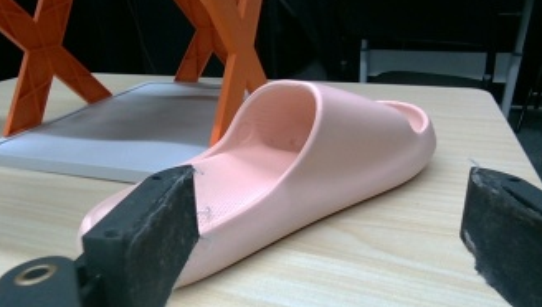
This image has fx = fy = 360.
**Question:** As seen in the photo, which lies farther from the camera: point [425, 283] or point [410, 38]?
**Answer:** point [410, 38]

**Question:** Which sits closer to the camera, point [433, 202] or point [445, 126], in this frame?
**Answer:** point [433, 202]

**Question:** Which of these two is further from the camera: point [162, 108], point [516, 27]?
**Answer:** point [516, 27]

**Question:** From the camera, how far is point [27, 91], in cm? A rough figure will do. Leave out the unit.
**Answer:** 40

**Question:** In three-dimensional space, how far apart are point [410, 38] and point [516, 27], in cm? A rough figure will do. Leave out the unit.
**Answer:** 109

